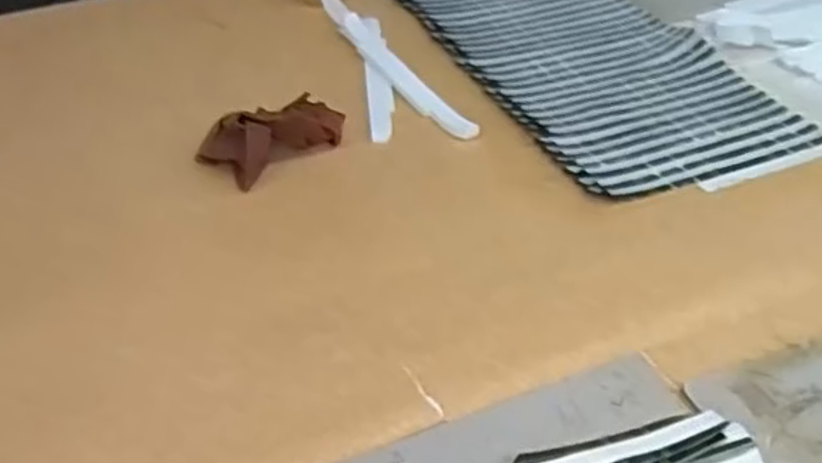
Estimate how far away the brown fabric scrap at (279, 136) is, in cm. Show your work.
Opposite edges: (204, 164), (325, 103)
Actual span ~ 12.8 cm
Apparent span = sqrt((325 - 204)**2 + (164 - 103)**2) = 136 px
Focal length ~ 830 px
Distance = focal length * actual span / apparent span = 830 * 12.8 / 136 = 78.1 cm
